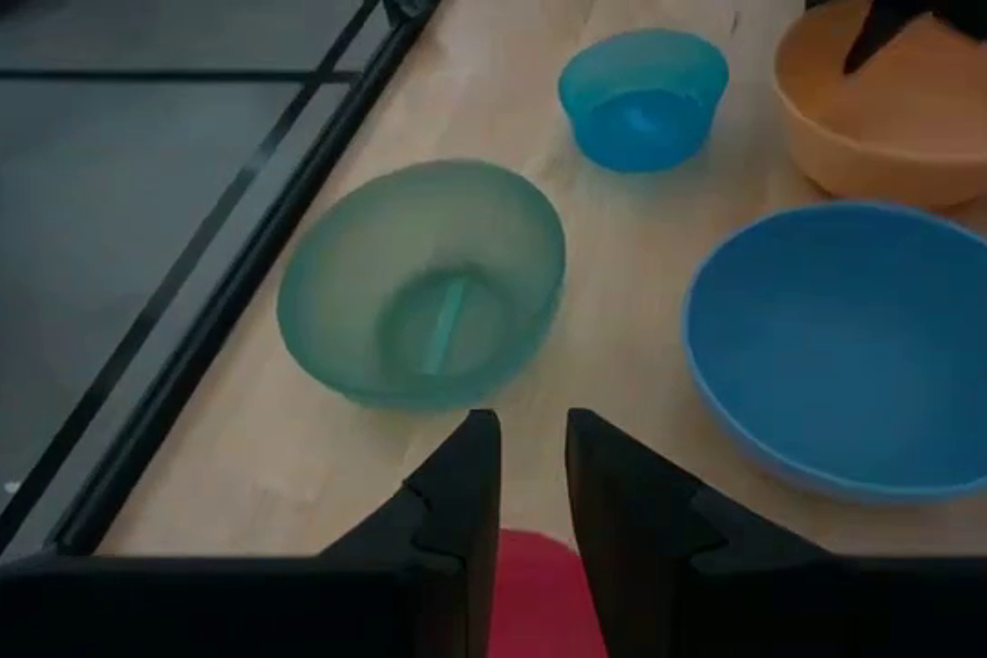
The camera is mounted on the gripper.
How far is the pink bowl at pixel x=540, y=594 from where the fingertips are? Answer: 0.208 meters
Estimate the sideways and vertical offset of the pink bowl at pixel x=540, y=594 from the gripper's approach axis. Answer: right 0.016 meters, down 0.161 meters
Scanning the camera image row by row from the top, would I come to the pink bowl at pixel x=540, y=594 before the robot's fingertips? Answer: no
